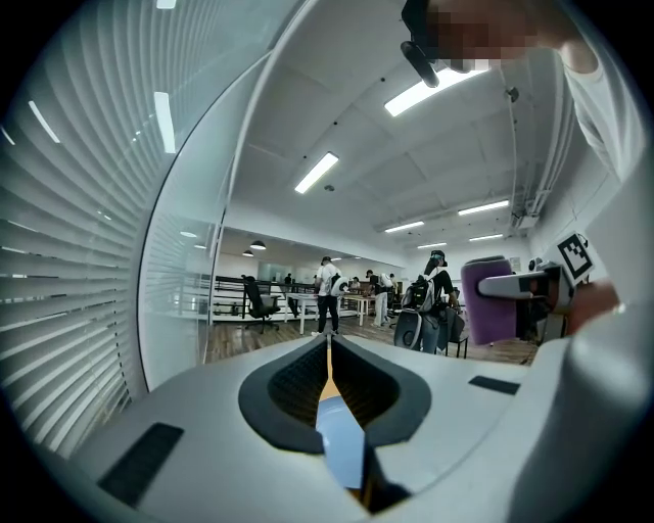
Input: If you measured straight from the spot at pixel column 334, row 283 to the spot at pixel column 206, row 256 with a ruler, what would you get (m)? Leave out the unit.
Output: 2.06
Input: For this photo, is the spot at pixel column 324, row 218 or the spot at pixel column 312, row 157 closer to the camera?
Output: spot at pixel column 312, row 157
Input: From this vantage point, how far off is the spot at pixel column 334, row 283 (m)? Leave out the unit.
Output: 2.82
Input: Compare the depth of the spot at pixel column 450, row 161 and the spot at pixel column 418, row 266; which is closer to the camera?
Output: spot at pixel column 450, row 161
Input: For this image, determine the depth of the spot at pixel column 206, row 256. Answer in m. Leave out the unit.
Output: 1.35
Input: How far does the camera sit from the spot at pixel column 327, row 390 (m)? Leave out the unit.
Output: 0.39
